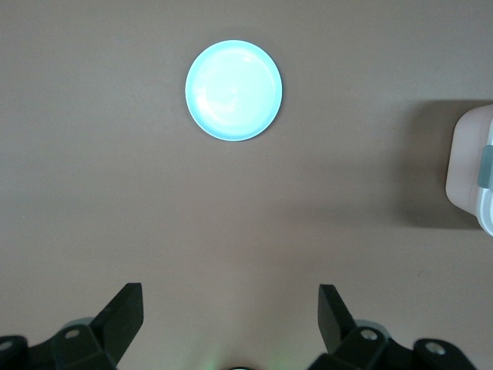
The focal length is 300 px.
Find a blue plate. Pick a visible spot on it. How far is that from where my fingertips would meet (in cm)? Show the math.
Where the fingertips would meet: pixel (230, 301), depth ≈ 16.4 cm
Blue plate: pixel (233, 88), depth ≈ 57.6 cm
Ahead = object depth − fingertip depth = 57.6 − 16.4 = 41.2 cm
Right of the fingertips ≈ -1.9 cm
Down from the fingertips ≈ -25.6 cm
Straight-line distance = √(ahead² + right² + down²) = √(41.2² + (-1.9)² + (-25.6)²) = 48.5 cm
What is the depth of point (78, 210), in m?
0.649
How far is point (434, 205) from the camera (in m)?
0.609
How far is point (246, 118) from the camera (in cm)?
58.6
